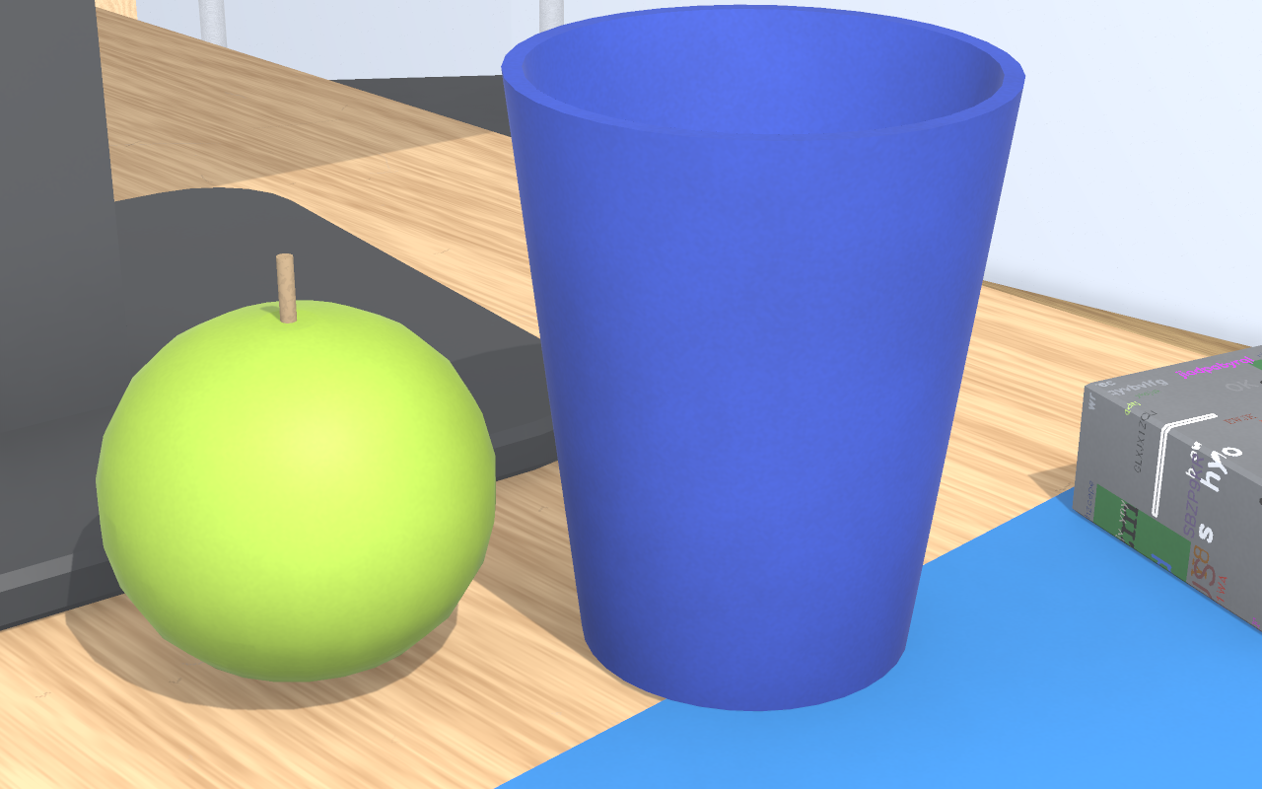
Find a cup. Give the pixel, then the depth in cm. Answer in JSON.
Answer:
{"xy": [754, 325], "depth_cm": 28.6}

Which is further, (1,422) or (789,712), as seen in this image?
(1,422)

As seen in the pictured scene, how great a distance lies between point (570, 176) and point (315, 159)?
301mm

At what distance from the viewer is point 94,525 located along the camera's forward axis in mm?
355

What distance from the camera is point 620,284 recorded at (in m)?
0.290

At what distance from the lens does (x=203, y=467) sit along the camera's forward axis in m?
0.298

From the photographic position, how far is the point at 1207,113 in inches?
111.71

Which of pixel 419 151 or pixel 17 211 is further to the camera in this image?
pixel 419 151

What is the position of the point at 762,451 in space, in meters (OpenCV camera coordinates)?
(0.018, 0.008, 0.296)

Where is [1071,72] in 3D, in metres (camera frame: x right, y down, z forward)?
(0.614, -0.449, 2.942)

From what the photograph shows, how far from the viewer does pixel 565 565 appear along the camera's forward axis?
364 millimetres

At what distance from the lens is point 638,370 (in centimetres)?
29.5

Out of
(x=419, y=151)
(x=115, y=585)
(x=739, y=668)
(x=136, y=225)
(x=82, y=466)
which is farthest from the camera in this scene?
(x=419, y=151)

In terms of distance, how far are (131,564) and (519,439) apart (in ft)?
0.327

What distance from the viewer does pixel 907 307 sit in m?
0.291

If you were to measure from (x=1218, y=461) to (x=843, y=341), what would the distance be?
88 mm

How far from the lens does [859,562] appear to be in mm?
311

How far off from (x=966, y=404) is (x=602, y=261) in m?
0.156
